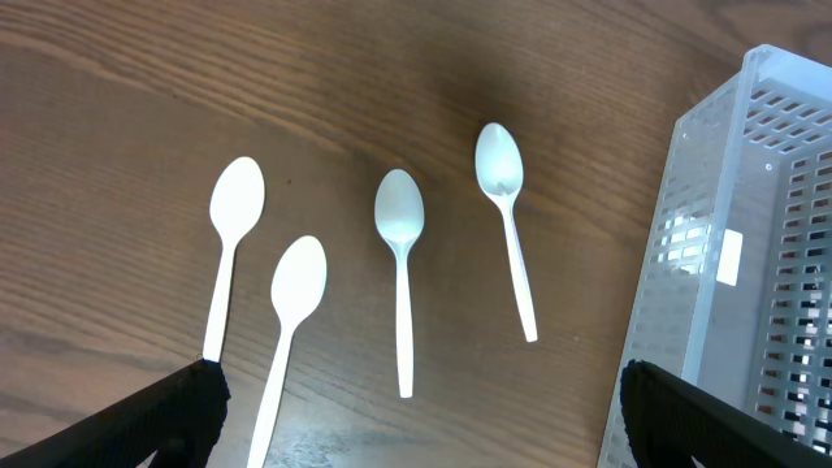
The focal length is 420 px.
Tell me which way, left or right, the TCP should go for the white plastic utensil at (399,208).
left
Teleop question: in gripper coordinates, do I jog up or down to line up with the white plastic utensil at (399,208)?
down
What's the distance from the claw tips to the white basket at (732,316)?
349 millimeters
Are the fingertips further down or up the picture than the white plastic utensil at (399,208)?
down
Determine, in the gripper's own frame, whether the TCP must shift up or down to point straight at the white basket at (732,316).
down
